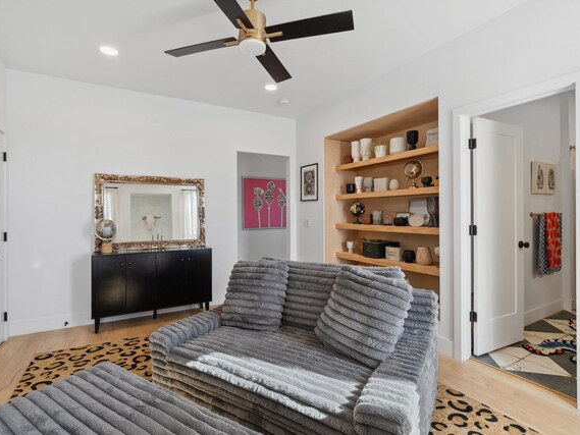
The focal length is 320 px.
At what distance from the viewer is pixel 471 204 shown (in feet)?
9.17

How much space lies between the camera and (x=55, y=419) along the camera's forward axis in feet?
3.80

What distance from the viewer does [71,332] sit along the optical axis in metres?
3.34

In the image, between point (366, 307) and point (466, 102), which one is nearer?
point (366, 307)

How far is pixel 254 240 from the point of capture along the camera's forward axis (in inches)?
235

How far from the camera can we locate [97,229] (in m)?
3.48

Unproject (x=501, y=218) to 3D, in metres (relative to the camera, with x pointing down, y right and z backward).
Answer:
(0.01, 1.88, -2.93)

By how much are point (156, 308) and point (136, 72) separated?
254 centimetres

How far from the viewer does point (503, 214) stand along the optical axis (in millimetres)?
2951

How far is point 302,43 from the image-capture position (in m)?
2.78

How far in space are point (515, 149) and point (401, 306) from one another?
7.59ft

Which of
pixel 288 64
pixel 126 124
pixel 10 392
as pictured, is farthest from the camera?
pixel 126 124

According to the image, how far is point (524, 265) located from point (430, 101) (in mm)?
2062

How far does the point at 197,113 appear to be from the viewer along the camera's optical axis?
168 inches

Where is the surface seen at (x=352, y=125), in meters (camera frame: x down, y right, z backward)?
(-1.10, 0.75, -3.91)

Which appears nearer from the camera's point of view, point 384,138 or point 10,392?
point 10,392

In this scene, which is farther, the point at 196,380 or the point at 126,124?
the point at 126,124

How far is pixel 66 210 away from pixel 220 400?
9.68ft

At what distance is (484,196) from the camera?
9.25ft

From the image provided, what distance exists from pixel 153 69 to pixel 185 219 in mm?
1760

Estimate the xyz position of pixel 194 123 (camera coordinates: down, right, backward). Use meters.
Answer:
(-1.24, -1.27, -4.24)

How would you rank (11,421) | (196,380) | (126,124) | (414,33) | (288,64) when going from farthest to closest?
(126,124)
(288,64)
(414,33)
(196,380)
(11,421)

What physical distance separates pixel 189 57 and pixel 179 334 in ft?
8.09
